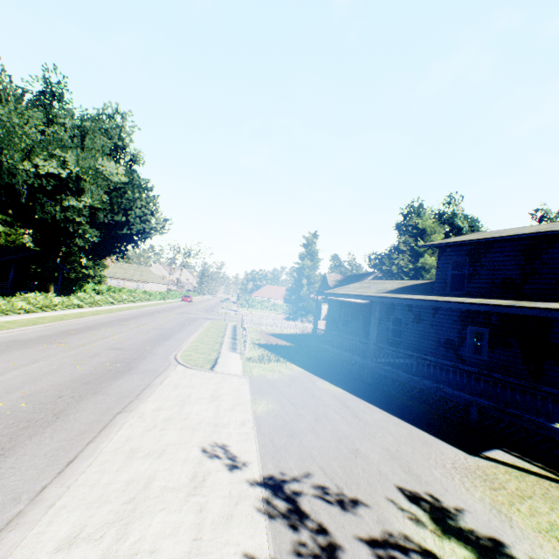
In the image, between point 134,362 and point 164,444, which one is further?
point 134,362

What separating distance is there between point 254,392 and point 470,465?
6.73 m

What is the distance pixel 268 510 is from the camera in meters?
4.77

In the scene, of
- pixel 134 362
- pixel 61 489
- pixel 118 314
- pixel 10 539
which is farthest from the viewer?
pixel 118 314

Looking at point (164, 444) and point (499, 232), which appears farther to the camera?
point (499, 232)

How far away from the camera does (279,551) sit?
4.02m

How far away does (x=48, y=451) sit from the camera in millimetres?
5516

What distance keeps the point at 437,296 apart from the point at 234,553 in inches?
525

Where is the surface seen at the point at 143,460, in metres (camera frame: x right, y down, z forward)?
(-2.69, 3.59, 5.54)

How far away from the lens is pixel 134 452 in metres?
5.77

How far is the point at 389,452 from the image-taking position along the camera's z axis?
23.9 feet

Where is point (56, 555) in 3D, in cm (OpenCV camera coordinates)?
(-279, 346, 350)

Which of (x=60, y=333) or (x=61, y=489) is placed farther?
(x=60, y=333)

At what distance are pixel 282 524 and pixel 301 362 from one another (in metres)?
12.2

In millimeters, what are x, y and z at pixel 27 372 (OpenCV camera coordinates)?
(-8516, 3144, 9445)

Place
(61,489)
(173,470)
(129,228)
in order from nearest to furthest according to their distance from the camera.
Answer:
1. (61,489)
2. (173,470)
3. (129,228)

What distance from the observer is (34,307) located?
21094 millimetres

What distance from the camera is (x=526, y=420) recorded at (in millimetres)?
8711

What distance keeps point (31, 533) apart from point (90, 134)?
34.4 meters

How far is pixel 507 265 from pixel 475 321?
3212 mm

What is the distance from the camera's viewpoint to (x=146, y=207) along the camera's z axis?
3120 centimetres

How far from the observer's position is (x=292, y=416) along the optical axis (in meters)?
8.79

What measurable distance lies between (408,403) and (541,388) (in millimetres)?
4487
